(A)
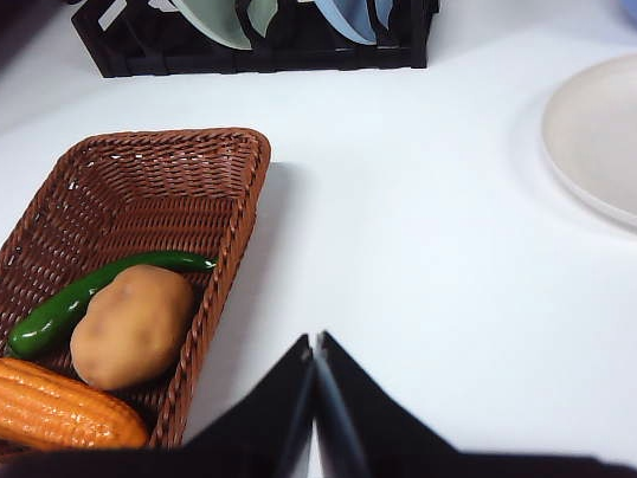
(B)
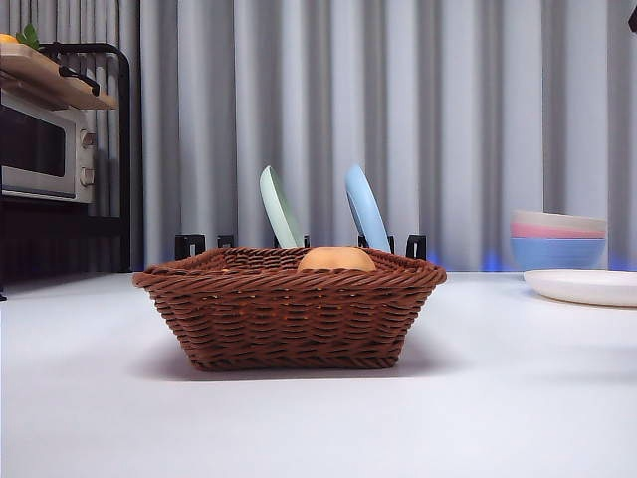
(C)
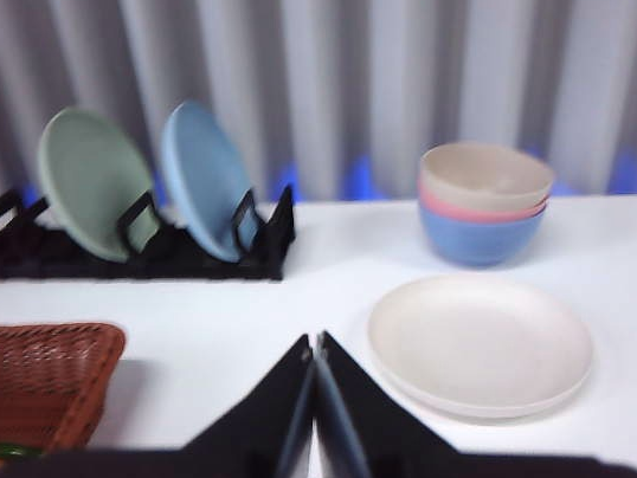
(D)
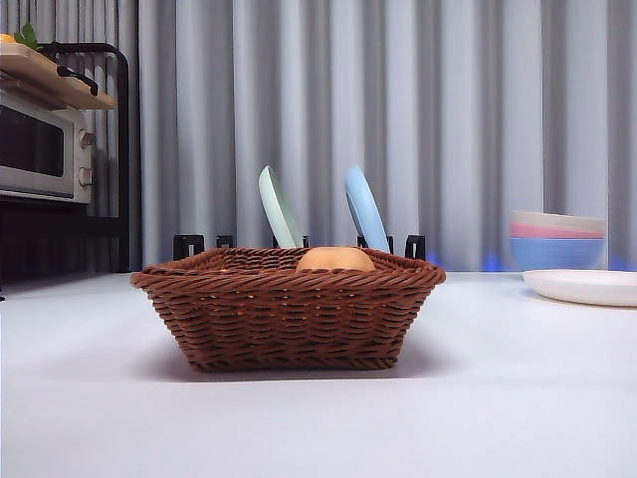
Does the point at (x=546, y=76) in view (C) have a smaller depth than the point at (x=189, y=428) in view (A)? No
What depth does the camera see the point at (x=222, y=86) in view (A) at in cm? Roughly 60.9 cm
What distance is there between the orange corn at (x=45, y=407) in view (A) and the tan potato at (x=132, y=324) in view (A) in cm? Roughly 6.8 cm
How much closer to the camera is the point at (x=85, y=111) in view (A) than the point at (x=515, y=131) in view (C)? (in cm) 14.3 cm
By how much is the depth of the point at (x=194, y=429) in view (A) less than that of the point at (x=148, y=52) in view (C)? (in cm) 39.9 cm
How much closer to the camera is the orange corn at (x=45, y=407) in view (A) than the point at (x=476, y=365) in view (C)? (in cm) 16.9 cm
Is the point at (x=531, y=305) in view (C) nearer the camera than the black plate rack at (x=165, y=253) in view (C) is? Yes
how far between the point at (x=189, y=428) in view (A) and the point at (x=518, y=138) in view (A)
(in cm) Roughly 35.5 cm
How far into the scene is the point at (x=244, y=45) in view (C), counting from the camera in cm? Roughly 75.1 cm
